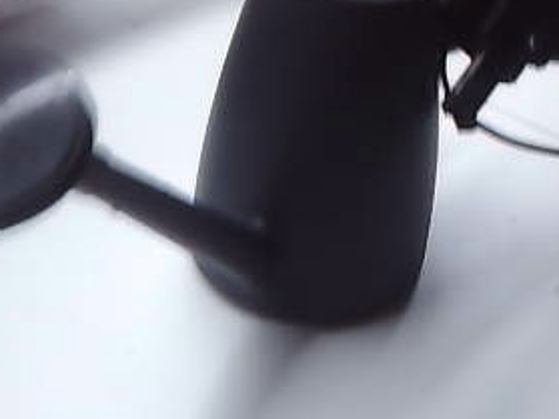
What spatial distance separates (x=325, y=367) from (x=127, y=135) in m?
0.229

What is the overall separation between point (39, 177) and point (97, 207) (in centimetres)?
18.6

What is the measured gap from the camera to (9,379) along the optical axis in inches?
17.26

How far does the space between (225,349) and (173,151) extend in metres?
0.174

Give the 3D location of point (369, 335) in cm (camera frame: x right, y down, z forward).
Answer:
(4.8, 6.7, 47.8)

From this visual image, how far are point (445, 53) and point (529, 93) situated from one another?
259 mm

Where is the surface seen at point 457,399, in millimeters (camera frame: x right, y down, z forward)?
(89, 95, 449)

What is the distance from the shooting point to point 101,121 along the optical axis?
24.11 inches

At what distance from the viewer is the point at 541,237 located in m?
0.556

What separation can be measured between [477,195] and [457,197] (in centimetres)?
1.4

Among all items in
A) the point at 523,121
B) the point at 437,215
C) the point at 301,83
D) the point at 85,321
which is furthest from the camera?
the point at 523,121

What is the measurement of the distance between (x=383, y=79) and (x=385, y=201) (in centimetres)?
6.3

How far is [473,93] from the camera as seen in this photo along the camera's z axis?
443mm

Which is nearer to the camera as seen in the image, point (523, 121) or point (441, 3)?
point (441, 3)

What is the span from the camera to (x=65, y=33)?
698 millimetres

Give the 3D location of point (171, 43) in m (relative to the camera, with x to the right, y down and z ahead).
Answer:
(-0.082, -0.126, 0.701)

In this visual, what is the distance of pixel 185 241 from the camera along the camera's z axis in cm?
41.1

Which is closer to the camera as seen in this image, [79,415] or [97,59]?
[79,415]

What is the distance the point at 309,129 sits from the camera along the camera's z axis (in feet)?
1.367

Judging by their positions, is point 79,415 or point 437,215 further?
point 437,215

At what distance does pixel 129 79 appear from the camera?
0.655 metres

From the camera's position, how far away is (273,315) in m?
0.482

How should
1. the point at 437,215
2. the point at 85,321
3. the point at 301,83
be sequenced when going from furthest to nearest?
the point at 437,215
the point at 85,321
the point at 301,83
